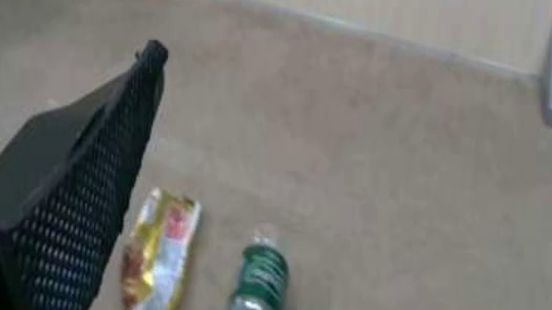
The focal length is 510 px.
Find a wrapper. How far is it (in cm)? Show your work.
Position in the image: (156, 275)
Opposite edges: (121, 276), (184, 291)
Size in pixels = √((184 - 121)² + (291 - 276)²) = 65 px
Actual size ≈ 7.2 cm
Distance = focal length × actual size / size in pixels = 510 × 7.2 / 65 = 56.5 cm
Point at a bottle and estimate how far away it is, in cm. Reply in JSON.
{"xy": [256, 301], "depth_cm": 52.1}
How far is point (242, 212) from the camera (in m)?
0.69
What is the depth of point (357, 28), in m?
1.11
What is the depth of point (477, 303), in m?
0.63
